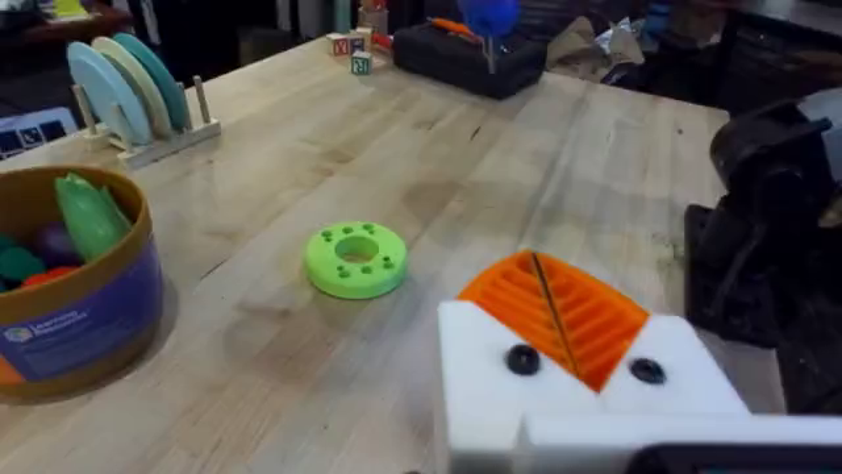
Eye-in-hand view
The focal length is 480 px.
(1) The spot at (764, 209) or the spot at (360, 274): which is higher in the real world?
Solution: The spot at (764, 209).
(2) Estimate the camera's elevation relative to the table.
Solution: 28.4 cm.
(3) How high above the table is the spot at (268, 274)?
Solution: 0.0 cm.
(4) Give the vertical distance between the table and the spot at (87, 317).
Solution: 6.5 cm.
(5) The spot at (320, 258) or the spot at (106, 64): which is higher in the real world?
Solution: The spot at (106, 64).
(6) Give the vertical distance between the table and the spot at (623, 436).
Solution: 22.6 cm.
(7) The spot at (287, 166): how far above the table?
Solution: 0.0 cm.
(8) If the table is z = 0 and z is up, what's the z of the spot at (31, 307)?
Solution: 8.7 cm.
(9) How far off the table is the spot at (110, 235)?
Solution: 7.7 cm.
